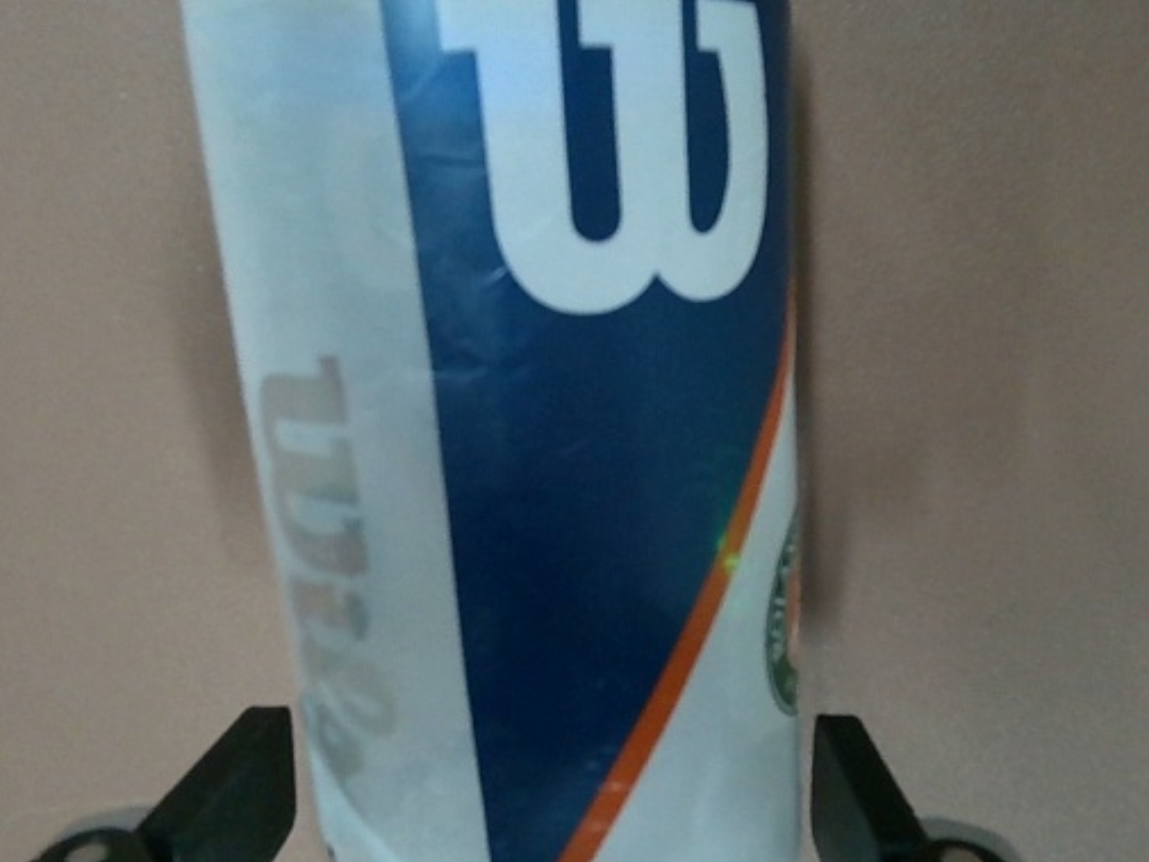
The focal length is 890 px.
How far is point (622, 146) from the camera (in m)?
0.089
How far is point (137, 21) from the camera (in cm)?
15.2
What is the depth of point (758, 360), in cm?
10.4
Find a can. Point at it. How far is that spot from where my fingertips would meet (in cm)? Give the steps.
Where the fingertips would meet: at (554, 766), depth ≈ 16.4 cm
Can: at (494, 98), depth ≈ 8.6 cm
Forward = object depth - fingertip depth = 8.6 - 16.4 = -7.8 cm
Right of the fingertips ≈ -0.1 cm
Down from the fingertips ≈ -9.5 cm
Straight-line distance = √(forward² + right² + down²) = √((-7.8)² + (-0.1)² + (-9.5)²) = 12.3 cm
